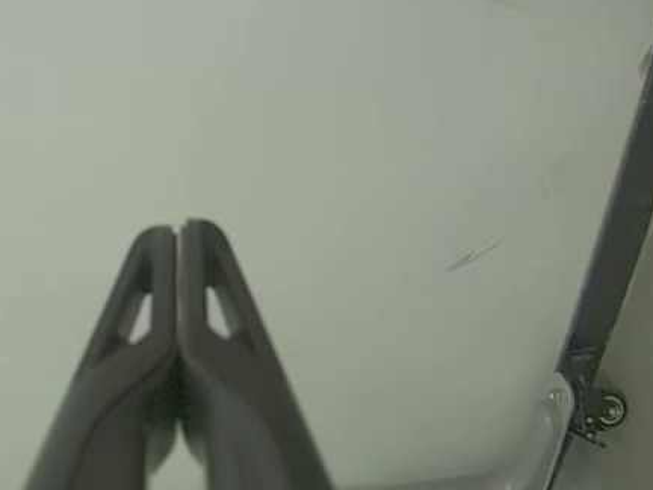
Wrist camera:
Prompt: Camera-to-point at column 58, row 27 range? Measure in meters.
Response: 0.503 metres

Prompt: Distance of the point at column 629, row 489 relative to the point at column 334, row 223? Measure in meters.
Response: 0.446 metres

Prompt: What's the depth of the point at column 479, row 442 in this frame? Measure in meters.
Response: 0.936 metres

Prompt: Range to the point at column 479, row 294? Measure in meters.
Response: 0.784 metres

